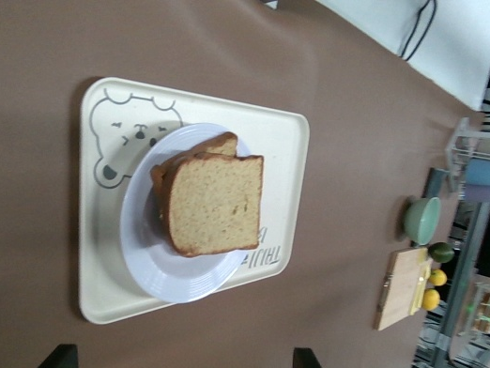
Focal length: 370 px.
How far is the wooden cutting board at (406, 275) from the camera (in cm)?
112.0
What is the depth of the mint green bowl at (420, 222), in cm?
98.4
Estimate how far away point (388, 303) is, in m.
1.032
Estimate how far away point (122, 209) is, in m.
0.368
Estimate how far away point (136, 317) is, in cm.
46.2
